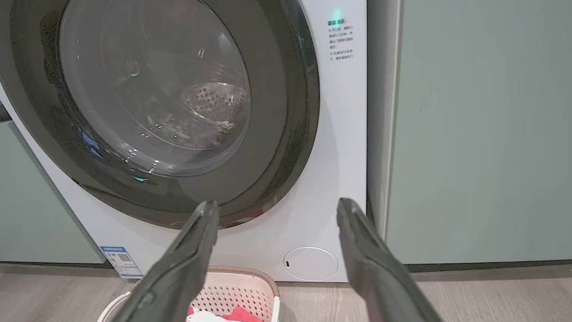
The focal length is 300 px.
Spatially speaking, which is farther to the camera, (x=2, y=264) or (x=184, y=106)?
(x=2, y=264)

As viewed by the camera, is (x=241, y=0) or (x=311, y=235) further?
(x=311, y=235)

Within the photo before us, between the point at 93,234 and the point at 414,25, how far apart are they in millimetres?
732

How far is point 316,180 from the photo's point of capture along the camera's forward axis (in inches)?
19.35

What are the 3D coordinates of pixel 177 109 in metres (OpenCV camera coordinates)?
(-0.178, -0.084, 0.474)

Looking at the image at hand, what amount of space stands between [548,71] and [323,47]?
28.9 cm

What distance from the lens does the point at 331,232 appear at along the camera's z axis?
554mm

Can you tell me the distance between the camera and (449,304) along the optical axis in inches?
23.49

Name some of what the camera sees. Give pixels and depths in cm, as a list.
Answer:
- basket (246,289): 55.8 cm
- door (156,88): 45.8 cm

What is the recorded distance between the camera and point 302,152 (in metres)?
0.410

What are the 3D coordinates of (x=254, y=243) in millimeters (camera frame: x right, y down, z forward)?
(-63, 168, 592)

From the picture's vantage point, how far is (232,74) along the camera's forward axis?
1.384 ft

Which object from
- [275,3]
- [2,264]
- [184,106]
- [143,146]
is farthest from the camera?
[2,264]

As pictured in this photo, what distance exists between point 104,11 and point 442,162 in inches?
21.33

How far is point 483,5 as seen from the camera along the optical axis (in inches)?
13.43

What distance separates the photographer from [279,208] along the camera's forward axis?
0.535m

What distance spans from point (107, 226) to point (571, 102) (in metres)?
0.835

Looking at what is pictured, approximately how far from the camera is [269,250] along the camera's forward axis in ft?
1.970
